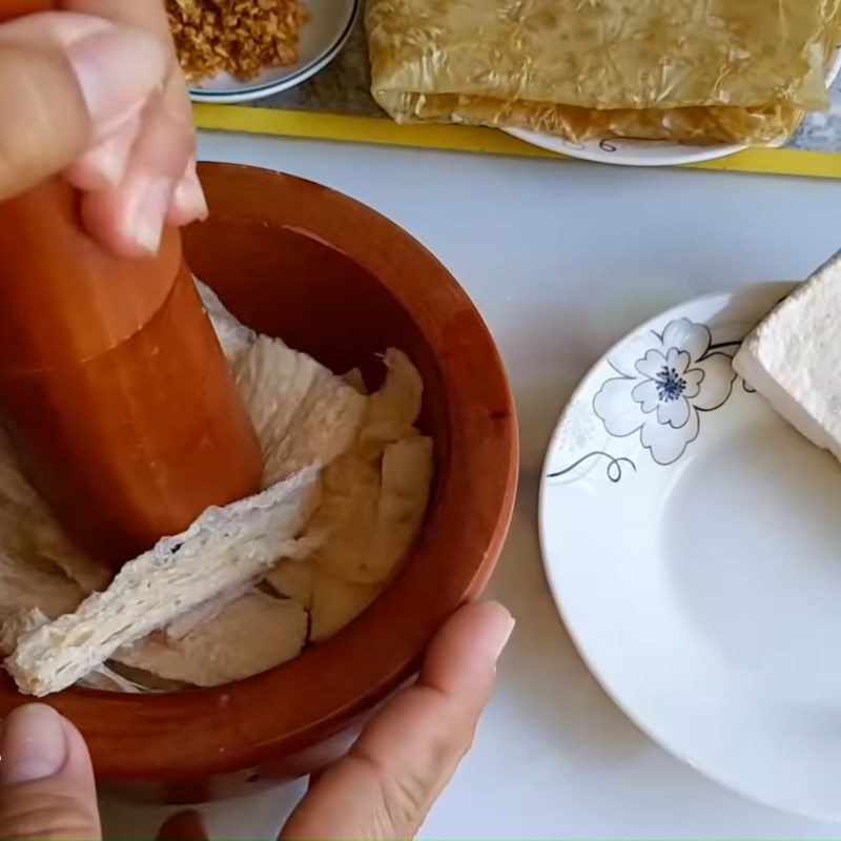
Q1. Of the beige tofu piece located at (167, 583) and the dried tofu skin sheet located at (601, 122), which is a longer way from the camera?
A1. The dried tofu skin sheet.

Q2. Report the depth value at the spot at pixel (551, 553). A rough figure will do.
A2. Around 20 inches.

Q3. Between the spot at pixel (455, 4) and the spot at pixel (365, 444), which is nearer the lens?
A3. The spot at pixel (365, 444).

Q4. At what distance from the camera does the spot at pixel (514, 16) appear? A rough figure will do.
A4. Around 23 inches.

